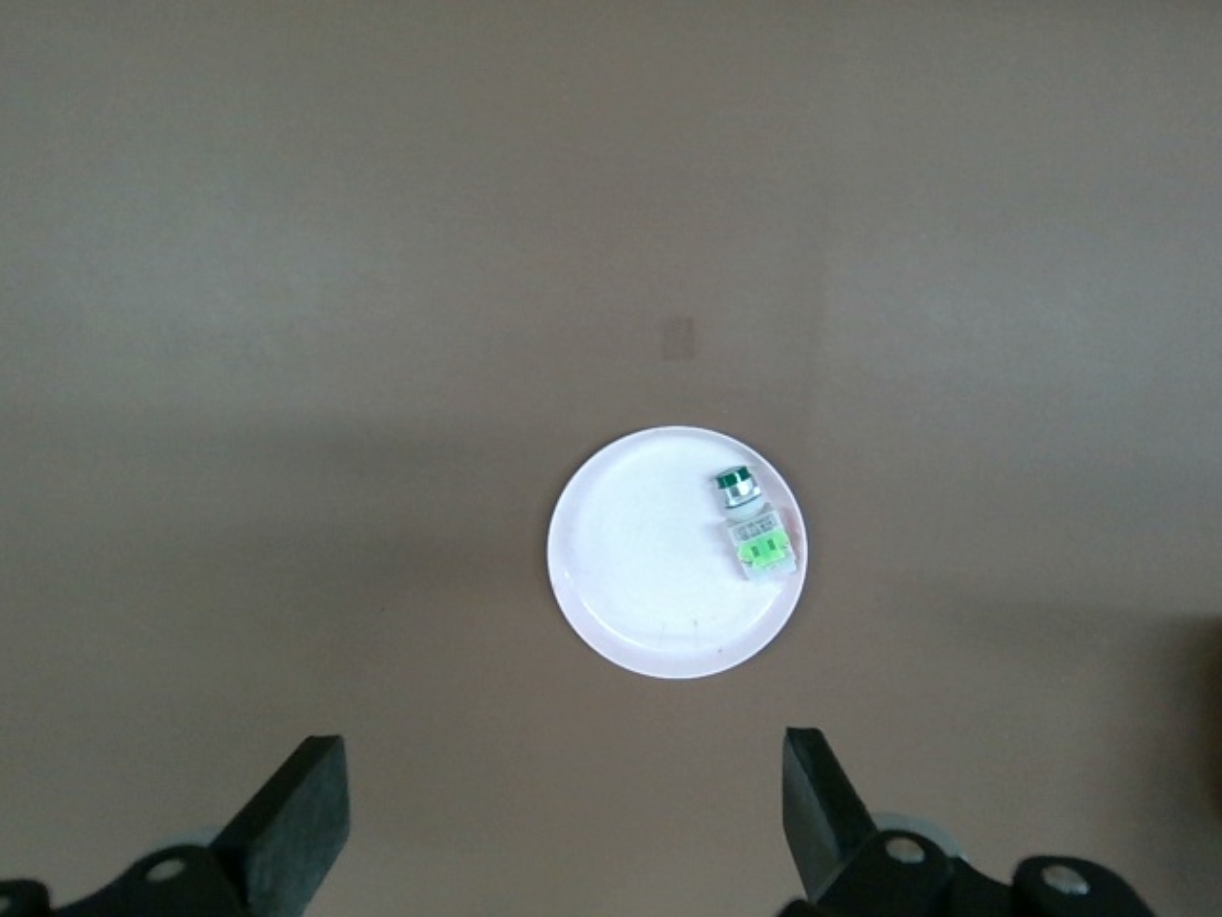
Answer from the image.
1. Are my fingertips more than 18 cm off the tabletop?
Yes
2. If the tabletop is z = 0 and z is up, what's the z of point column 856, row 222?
Its height is 0.0 cm.
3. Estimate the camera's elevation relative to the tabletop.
The camera is at 53.0 cm.
